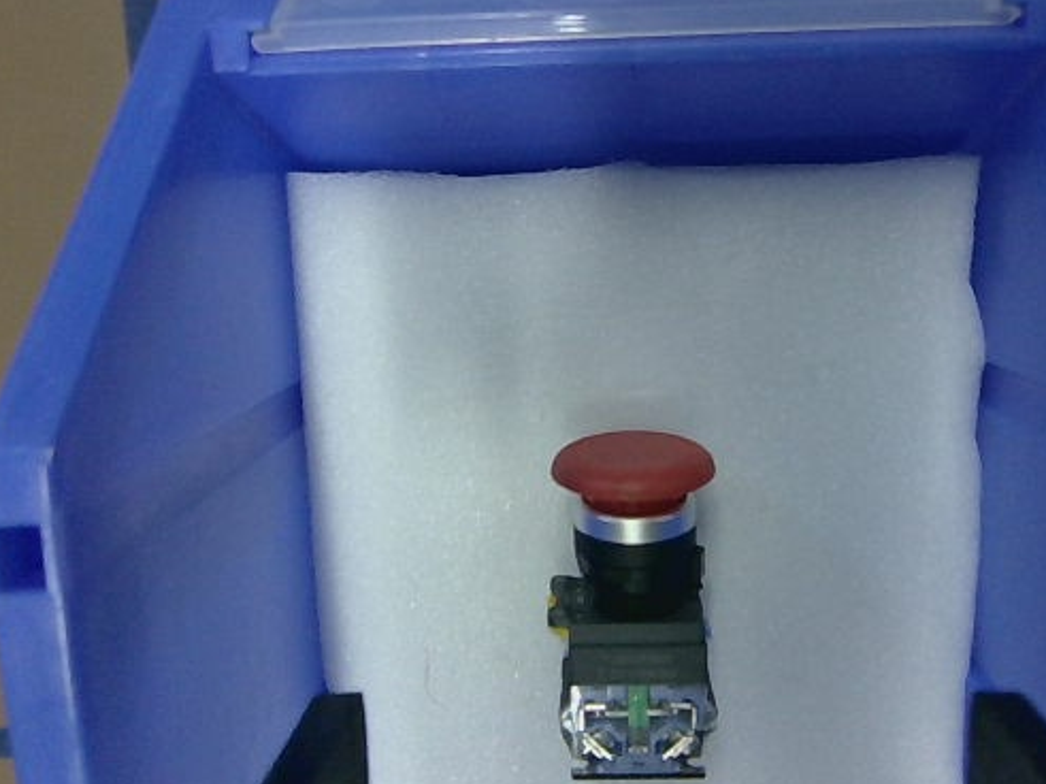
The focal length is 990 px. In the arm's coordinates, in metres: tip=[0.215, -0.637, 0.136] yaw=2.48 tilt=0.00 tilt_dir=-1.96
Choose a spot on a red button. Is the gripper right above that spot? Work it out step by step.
Red button: at (625, 471)
Spot straight below the gripper: (656, 576)
Error right in the picture ≈ -0.007 m
Error up in the picture ≈ 0.025 m
Picture right, in the arm's axes = (cos(yaw), sin(yaw)) = (cos(2.48), sin(2.48)) = (-0.789, 0.614)
Picture up, in the arm's axes = (-sin(yaw), cos(yaw)) = (-0.614, -0.789)
Move = error right × picture right + error up × picture up = -0.007 × (-0.789, 0.614) + 0.025 × (-0.614, -0.789) = (-0.010, -0.024) m
New position = tip + move = (0.215, -0.637) + (-0.010, -0.024) = (0.205, -0.661) m
Length of the move = √((-0.010)² + (-0.024)²) = 0.026 m
Lined up (within 0.02 m)? 0.026 ≥ 0.02, so no
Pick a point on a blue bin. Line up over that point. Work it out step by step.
Blue bin: at (141, 461)
Spot straight below the gripper: (656, 576)
Error right in the picture ≈ -0.092 m
Error up in the picture ≈ 0.040 m
Picture right, in the arm's axes = (cos(yaw), sin(yaw)) = (cos(2.48), sin(2.48)) = (-0.789, 0.614)
Picture up, in the arm's axes = (-sin(yaw), cos(yaw)) = (-0.614, -0.789)
Move = error right × picture right + error up × picture up = -0.092 × (-0.789, 0.614) + 0.040 × (-0.614, -0.789) = (0.048, -0.088) m
New position = tip + move = (0.215, -0.637) + (0.048, -0.088) = (0.263, -0.725) m
Length of the move = √(0.048² + (-0.088)²) = 0.100 m
Lined up before moving (within 0.02 m)? 0.100 ≥ 0.02, so no
